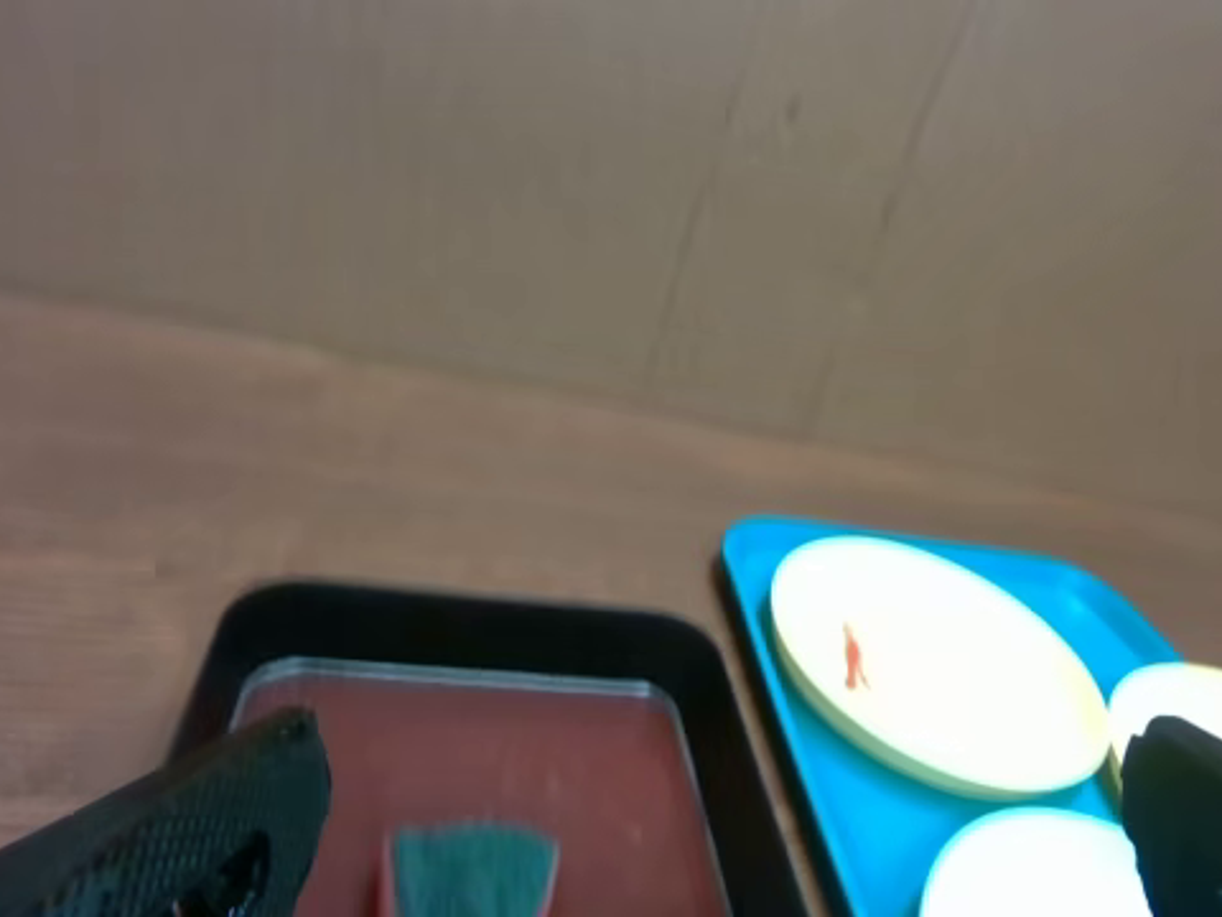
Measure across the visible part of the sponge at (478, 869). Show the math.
Actual size ≈ 4.9 cm
Endpoints: (385, 869), (556, 869)
Size in pixels = 556 - 385 = 171 px
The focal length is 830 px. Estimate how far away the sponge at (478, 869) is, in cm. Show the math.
Distance = focal length * actual size / size in pixels = 830 * 4.9 / 171 = 23.8 cm
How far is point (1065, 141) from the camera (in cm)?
63.1
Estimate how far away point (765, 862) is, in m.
0.287
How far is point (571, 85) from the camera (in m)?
0.531
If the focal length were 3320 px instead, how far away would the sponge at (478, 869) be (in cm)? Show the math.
Distance = focal length * actual size / size in pixels = 3320 * 4.9 / 171 = 95.1 cm
